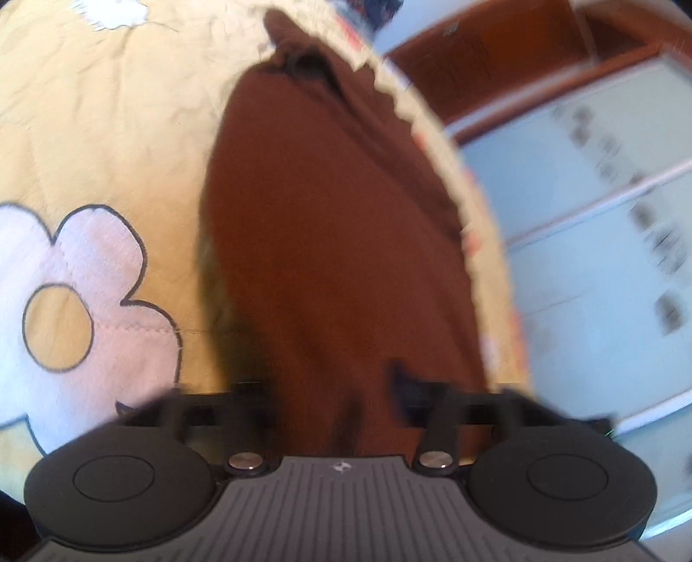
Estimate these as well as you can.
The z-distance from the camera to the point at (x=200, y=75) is 169 millimeters.
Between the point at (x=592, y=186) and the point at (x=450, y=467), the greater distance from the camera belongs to the point at (x=592, y=186).
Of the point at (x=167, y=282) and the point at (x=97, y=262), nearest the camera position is the point at (x=97, y=262).
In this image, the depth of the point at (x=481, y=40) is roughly 1794 millimeters.
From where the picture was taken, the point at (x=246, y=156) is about 171 millimeters away.
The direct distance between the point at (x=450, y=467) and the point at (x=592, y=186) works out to 1370 millimeters.
